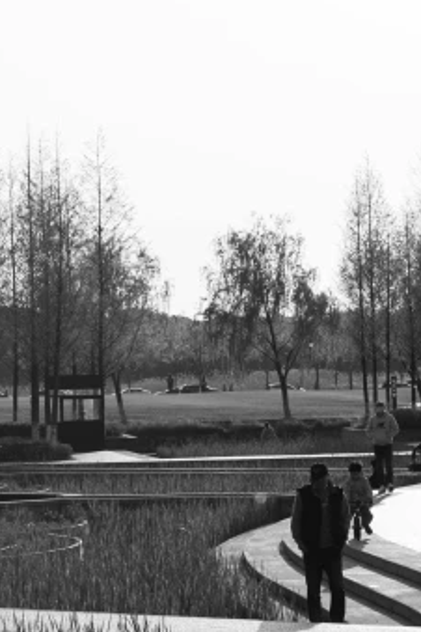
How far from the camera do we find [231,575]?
15.3m

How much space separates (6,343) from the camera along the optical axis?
60283 mm

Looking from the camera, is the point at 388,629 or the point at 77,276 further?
the point at 77,276

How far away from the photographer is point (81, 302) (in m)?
56.8

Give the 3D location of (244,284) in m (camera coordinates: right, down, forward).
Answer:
(1.51, -1.38, 73.03)

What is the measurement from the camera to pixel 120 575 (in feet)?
49.2

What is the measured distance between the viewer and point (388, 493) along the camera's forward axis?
29576mm

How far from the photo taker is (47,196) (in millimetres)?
56560

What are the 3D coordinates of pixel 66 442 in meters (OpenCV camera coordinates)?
(-4.20, 3.69, 48.60)

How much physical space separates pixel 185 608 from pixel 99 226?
42759 millimetres

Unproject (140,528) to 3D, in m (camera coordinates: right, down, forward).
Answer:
(-0.84, 2.56, 20.05)

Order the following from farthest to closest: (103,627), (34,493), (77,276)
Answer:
(77,276)
(34,493)
(103,627)

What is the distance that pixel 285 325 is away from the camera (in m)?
78.9

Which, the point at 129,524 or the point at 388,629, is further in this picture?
the point at 129,524

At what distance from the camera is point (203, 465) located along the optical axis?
3885 centimetres

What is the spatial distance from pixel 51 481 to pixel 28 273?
74.6 ft

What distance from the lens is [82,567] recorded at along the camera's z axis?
15563 millimetres

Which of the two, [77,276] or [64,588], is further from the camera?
[77,276]

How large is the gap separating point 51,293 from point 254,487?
25.5 m

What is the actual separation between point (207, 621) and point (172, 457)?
31.1 meters

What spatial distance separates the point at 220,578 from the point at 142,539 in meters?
3.48

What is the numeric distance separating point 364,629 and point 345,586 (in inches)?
189

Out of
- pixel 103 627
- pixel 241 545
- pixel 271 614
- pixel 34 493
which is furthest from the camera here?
pixel 34 493
